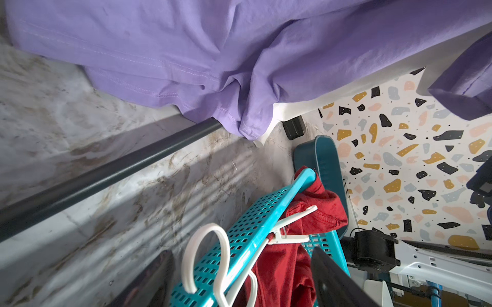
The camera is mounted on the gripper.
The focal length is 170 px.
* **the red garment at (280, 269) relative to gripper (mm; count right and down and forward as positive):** (+49, +129, +76)
